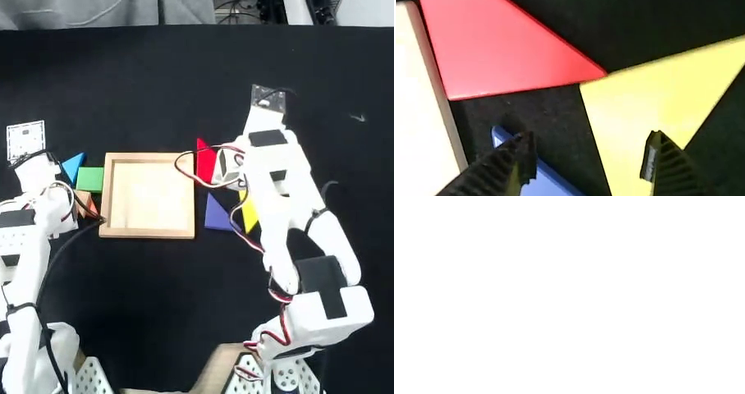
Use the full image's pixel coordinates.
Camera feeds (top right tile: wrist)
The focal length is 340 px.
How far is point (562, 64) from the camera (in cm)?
14.0
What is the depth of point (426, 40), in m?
0.148
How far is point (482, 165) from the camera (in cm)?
10.7
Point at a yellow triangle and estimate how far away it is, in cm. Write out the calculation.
Location: (659, 102)
Edges: (611, 73), (694, 134)
Apparent size = √((694 − 611)² + (134 − 73)²) = 103 px
Physical size ≈ 4.4 cm
Depth = focal length × physical size ÷ apparent size = 340 × 4.4 ÷ 103 = 14.5 cm
